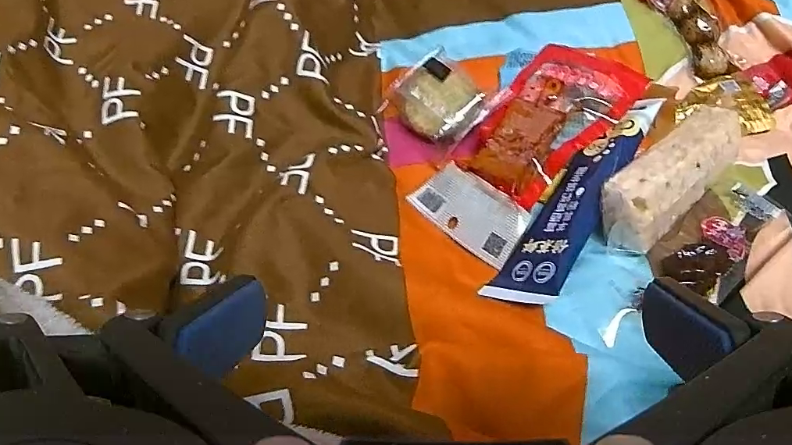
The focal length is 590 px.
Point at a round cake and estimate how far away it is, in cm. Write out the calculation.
Location: (437, 95)
Opposite edges: (411, 129), (466, 74)
Apparent size = sqrt((466 - 411)^2 + (129 - 74)^2) = 78 px
True size ≈ 4.9 cm
Depth = focal length * true size / apparent size = 590 * 4.9 / 78 = 37.1 cm
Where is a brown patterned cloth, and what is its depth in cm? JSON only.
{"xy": [119, 40], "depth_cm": 33.0}
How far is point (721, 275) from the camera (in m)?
0.27
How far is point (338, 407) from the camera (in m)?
0.19
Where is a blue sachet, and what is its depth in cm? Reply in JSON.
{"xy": [568, 222], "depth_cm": 29.2}
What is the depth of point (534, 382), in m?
0.23
